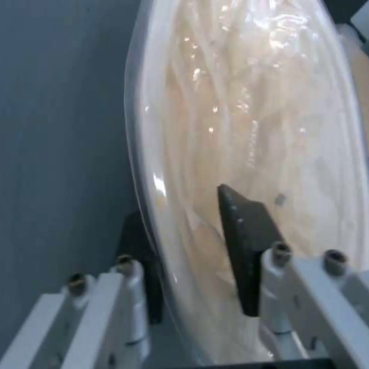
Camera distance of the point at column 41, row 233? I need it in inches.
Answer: 4.4 in
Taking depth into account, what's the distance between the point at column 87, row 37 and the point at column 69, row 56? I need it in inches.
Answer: 0.8 in
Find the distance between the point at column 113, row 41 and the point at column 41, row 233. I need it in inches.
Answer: 4.5 in
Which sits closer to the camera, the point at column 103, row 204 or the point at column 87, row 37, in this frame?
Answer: The point at column 103, row 204
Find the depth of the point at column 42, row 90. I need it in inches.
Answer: 5.3 in
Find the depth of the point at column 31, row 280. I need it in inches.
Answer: 4.0 in
